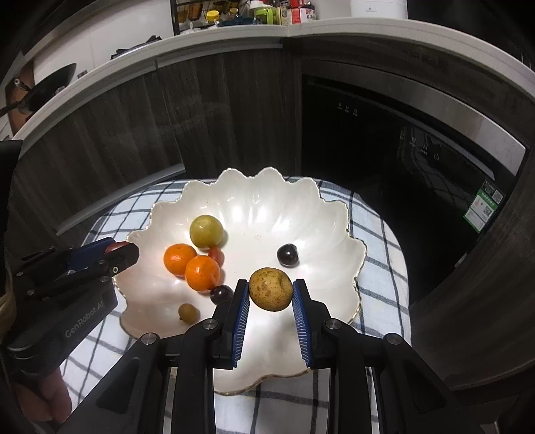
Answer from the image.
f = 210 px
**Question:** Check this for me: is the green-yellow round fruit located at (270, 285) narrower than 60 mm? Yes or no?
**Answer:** yes

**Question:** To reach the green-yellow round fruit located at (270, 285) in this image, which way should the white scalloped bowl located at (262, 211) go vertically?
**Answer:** down

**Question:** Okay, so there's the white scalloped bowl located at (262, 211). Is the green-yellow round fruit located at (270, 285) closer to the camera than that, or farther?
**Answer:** closer

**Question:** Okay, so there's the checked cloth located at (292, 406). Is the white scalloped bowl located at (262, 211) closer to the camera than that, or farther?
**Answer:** farther

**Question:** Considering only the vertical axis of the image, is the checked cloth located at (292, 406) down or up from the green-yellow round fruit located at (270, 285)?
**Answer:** down

